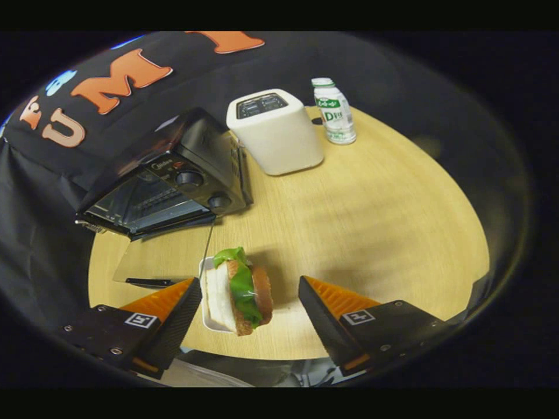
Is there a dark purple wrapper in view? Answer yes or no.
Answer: no
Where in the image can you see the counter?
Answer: [384, 222]
